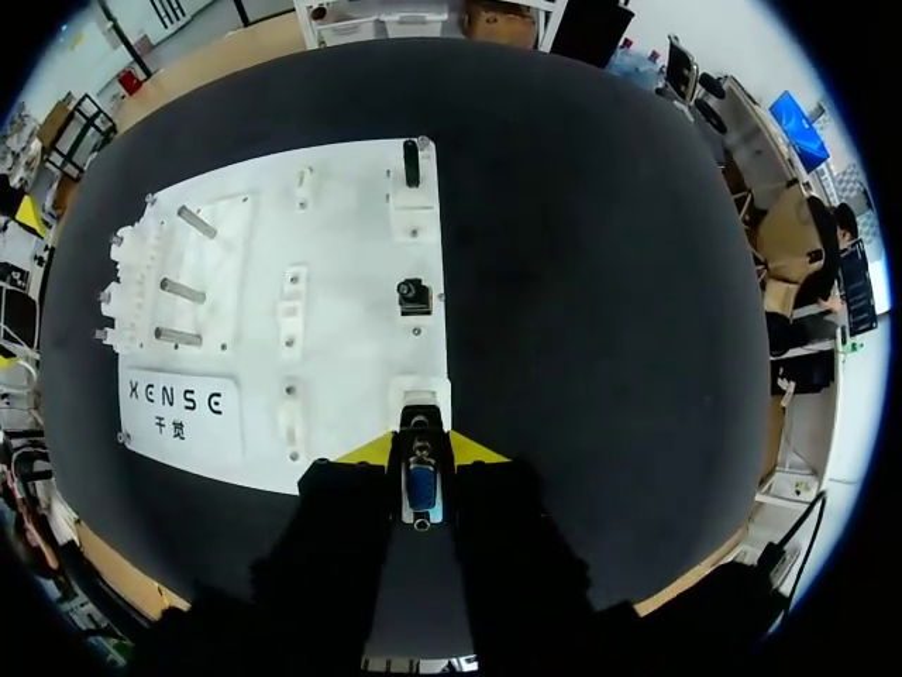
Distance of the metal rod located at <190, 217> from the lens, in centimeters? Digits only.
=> 13.8
